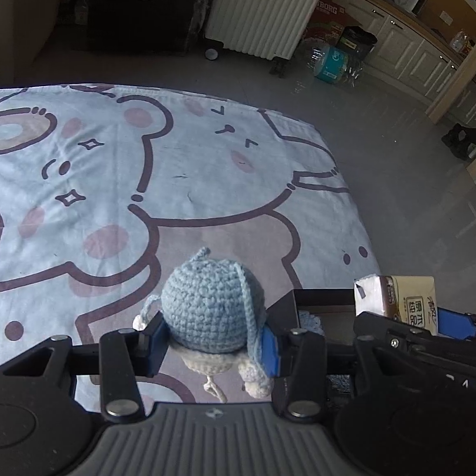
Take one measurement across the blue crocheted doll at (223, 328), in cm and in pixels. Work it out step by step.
Actual size ~ 4.9 cm
Edges: (188, 369), (261, 285)
Size in the image = sqrt((261 - 188)**2 + (369 - 285)**2) = 111 px
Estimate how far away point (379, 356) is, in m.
0.082
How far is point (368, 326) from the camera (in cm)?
16.0
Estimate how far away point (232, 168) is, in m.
0.438
